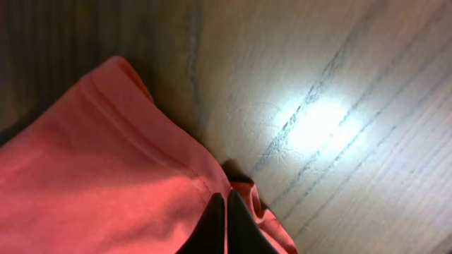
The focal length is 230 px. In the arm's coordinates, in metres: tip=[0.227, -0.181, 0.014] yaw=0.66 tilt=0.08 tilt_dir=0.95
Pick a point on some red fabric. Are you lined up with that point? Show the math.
Red fabric: at (110, 178)
Where the gripper would land: (220, 180)
Offset right in the image ~ -0.052 m
Offset up in the image ~ 0.005 m
Image right, in the arm's axes = (cos(yaw), sin(yaw)) = (cos(0.66), sin(0.66)) = (0.790, 0.613)
Image up, in the arm's axes = (-sin(yaw), cos(yaw)) = (-0.613, 0.790)
Move = offset right * image right + offset up * image up = -0.052 * (0.790, 0.613) + 0.005 * (-0.613, 0.790) = (-0.044, -0.028) m
New position = tip + move = (0.227, -0.181) + (-0.044, -0.028) = (0.183, -0.209) m
Distance to move = sqrt((-0.044)**2 + (-0.028)**2) = 0.052 m
Lined up (within 0.02 m)? 0.052 >= 0.02, so no
